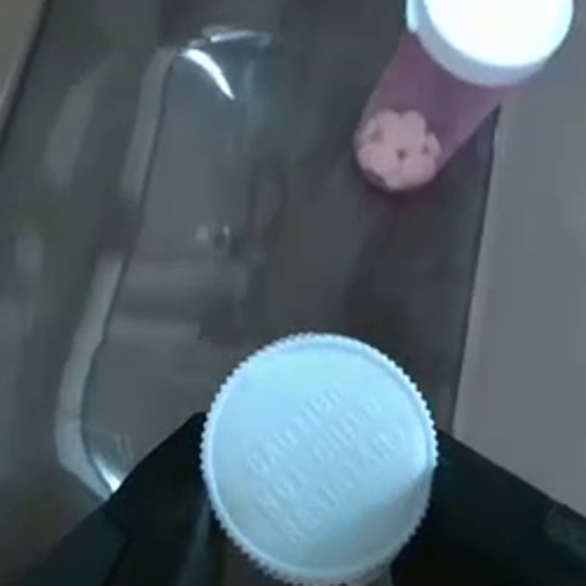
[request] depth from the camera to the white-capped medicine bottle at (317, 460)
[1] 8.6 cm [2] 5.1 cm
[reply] 1
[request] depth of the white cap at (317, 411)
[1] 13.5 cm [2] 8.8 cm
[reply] 2
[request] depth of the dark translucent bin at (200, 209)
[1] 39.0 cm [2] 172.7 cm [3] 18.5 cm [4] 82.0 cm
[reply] 3
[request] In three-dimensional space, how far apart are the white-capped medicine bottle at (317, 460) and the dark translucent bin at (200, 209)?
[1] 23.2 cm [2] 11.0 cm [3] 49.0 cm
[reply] 2
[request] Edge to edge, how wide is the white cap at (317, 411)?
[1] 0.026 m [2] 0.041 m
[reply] 1
